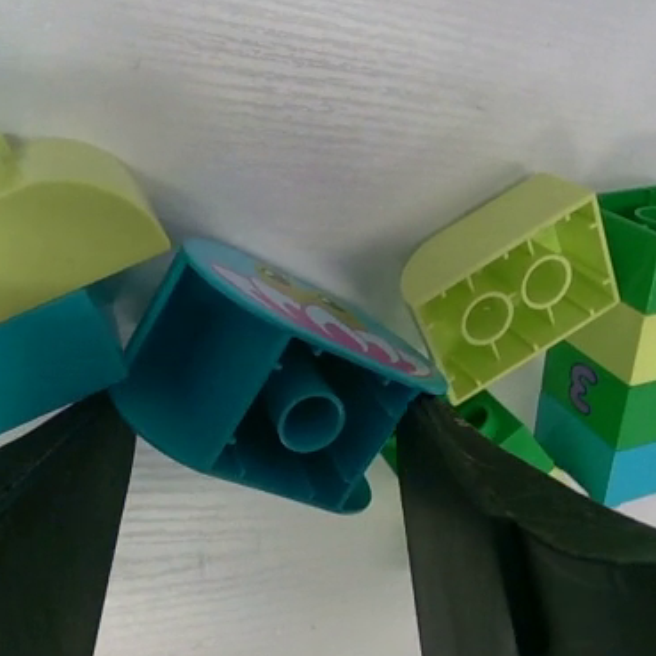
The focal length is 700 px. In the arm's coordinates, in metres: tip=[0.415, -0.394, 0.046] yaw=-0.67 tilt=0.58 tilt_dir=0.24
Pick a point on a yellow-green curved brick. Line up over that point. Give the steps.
Yellow-green curved brick: at (9, 248)
Going straight down, the gripper lands at: (260, 399)
Error right in the image ≈ -0.045 m
Error up in the image ≈ 0.044 m
Image right, in the arm's axes = (cos(yaw), sin(yaw)) = (cos(-0.67), sin(-0.67)) = (0.784, -0.621)
Image up, in the arm's axes = (-sin(yaw), cos(yaw)) = (0.621, 0.784)
Move = error right × image right + error up × image up = -0.045 × (0.784, -0.621) + 0.044 × (0.621, 0.784) = (-0.008, 0.062) m
New position = tip + move = (0.415, -0.394) + (-0.008, 0.062) = (0.407, -0.332) m
Distance to move = √((-0.008)² + 0.062²) = 0.063 m
Lined up before the move (within 0.02 m)? 0.063 ≥ 0.02, so no
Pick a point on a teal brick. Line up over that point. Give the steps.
Teal brick: at (267, 390)
Going straight down, the gripper lands at: (260, 399)
Error right in the image ≈ -0.006 m
Error up in the image ≈ 0.013 m
Image right, in the arm's axes = (cos(yaw), sin(yaw)) = (cos(-0.67), sin(-0.67)) = (0.784, -0.621)
Image up, in the arm's axes = (-sin(yaw), cos(yaw)) = (0.621, 0.784)
Move = error right × image right + error up × image up = -0.006 × (0.784, -0.621) + 0.013 × (0.621, 0.784) = (0.003, 0.014) m
New position = tip + move = (0.415, -0.394) + (0.003, 0.014) = (0.418, -0.380) m
Distance to move = √(0.003² + 0.014²) = 0.014 m
Lined up before the move (within 0.02 m)? 0.014 < 0.02, so yes
